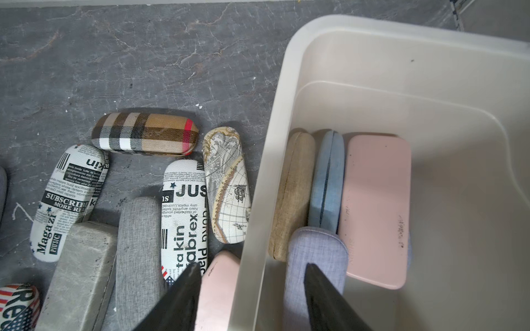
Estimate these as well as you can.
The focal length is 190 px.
Input: Advance the TCP 3.3cm along its approach direction: would it remain short of the grey fabric case @ 78,295? (yes/no)
Output: yes
Input: Advance the TCP 6cm along its approach direction: would it remain short of the storage box @ 433,86? (yes/no)
Output: yes
Input: What lateral correction lines the TCP up with the grey fabric case @ 78,295? Round it.
Output: 22cm left
Input: need to line up on the storage box @ 433,86, how much each way
Round it.
Output: 15cm right and 7cm up
Input: From the gripper's perspective, how far above or below its aim is the grey fabric case @ 78,295? Round it.
Output: 15cm down
